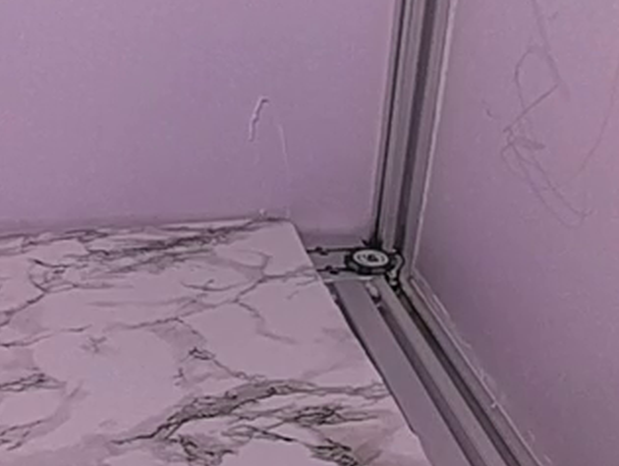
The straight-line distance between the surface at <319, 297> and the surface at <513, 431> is 5.7 inches.
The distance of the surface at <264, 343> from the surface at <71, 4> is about 10.0 inches.
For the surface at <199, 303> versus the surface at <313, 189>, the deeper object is the surface at <313, 189>.
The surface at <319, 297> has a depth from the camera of 16.8 inches.
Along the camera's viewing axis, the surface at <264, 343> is 14.9 inches out.
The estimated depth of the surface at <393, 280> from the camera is 19.6 inches.
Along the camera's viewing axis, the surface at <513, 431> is 14.5 inches out.
